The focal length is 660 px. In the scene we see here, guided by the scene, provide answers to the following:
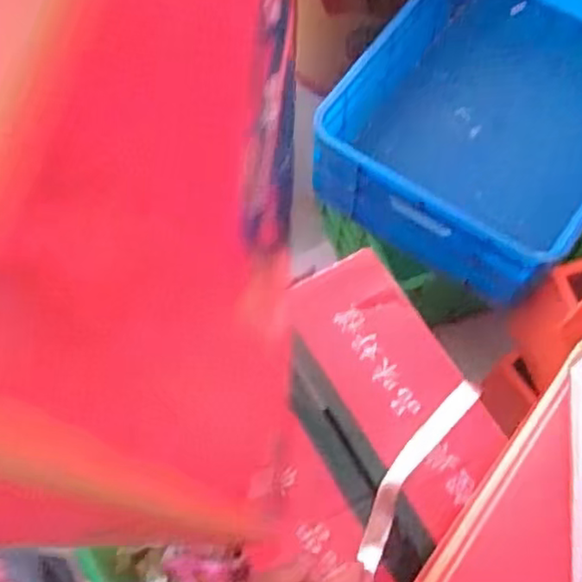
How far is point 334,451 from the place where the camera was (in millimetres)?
637

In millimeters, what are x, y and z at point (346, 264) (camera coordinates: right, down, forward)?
(58, -26, 696)

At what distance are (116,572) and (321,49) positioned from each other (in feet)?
3.090

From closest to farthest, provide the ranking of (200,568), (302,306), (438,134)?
1. (302,306)
2. (200,568)
3. (438,134)

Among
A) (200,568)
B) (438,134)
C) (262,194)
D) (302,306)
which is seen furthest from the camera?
(438,134)

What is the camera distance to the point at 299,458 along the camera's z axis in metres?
0.628

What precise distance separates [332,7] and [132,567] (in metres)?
0.953

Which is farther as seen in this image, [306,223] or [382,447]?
[306,223]

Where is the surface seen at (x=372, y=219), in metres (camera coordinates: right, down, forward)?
(0.108, -0.092, 0.890)

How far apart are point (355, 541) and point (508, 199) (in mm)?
632

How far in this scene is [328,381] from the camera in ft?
2.163

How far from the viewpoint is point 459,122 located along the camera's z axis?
105.1 centimetres

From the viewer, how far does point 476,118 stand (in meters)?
1.073

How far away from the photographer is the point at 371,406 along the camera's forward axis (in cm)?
64.7

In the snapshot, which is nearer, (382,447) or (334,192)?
(382,447)

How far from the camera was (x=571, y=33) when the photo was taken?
108.9cm

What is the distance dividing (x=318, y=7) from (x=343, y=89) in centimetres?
39.9

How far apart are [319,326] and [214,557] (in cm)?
38.3

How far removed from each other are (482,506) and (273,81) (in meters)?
0.384

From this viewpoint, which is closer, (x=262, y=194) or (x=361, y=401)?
(x=262, y=194)

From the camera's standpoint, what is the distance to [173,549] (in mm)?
879

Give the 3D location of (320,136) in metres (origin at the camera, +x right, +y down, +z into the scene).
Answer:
(0.036, -0.185, 0.816)

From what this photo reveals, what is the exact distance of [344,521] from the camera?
0.604 m
